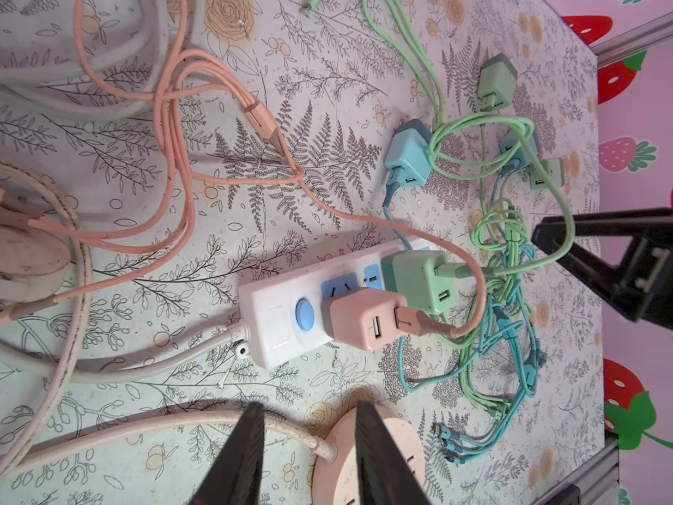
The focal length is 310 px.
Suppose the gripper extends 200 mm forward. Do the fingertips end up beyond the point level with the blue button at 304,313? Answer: yep
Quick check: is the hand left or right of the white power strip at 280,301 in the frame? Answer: right
